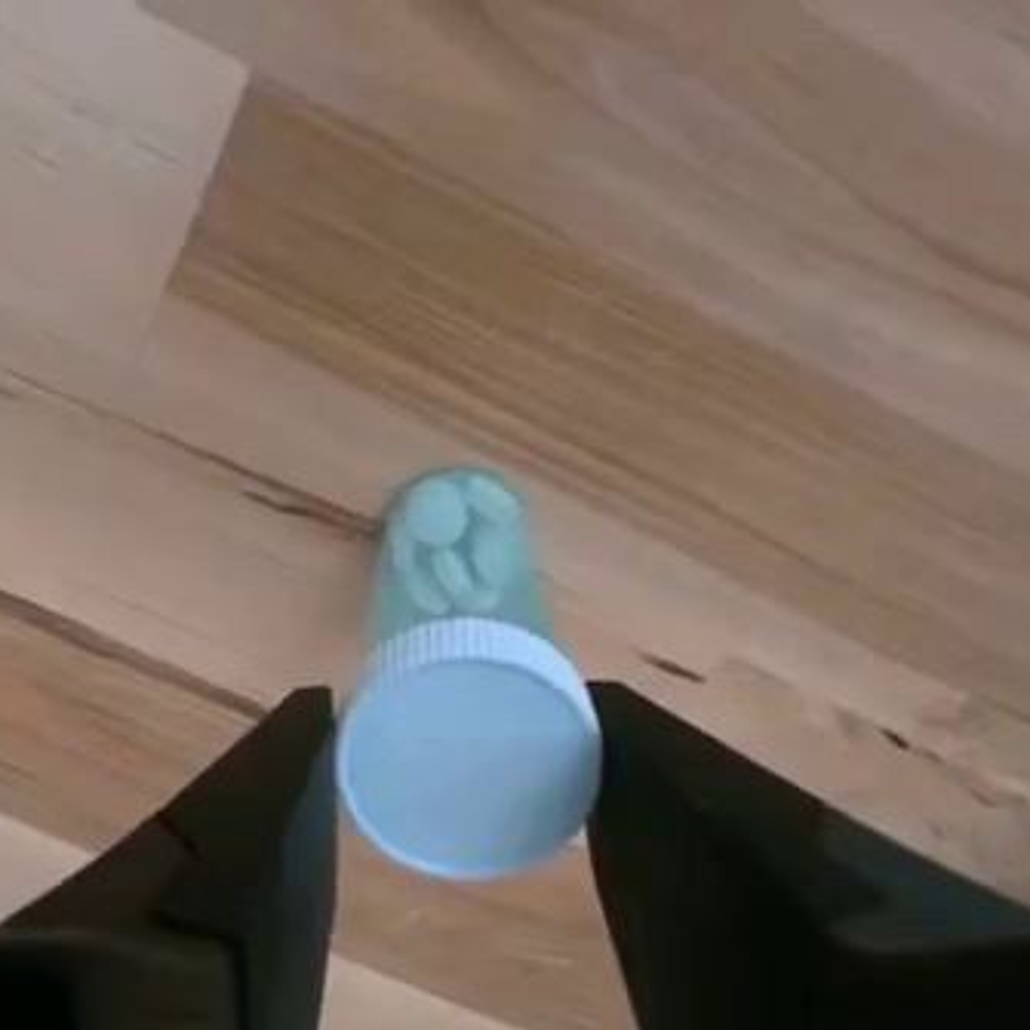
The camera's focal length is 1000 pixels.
Point to a green bottle, then give the depth in centimetres.
(459, 705), 9 centimetres

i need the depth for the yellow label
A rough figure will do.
I can't tell, because I don't see any yellow label.

